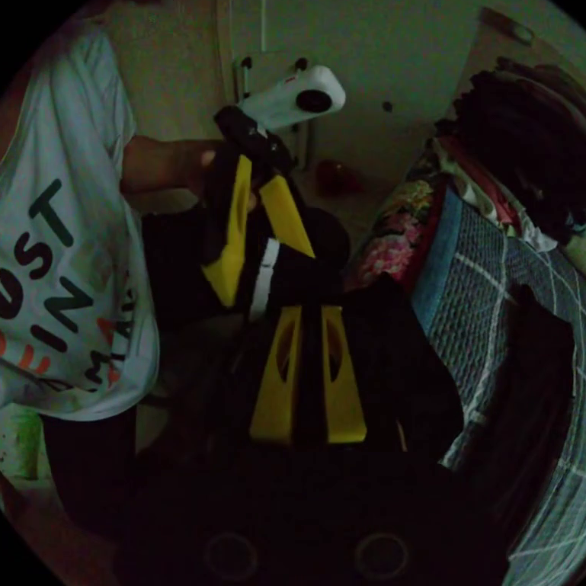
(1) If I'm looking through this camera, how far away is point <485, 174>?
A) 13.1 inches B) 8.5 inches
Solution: A)
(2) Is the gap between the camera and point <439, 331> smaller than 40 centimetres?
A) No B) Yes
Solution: B)
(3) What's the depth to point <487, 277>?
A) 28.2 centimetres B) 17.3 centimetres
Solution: A)
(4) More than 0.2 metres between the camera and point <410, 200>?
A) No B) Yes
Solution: B)
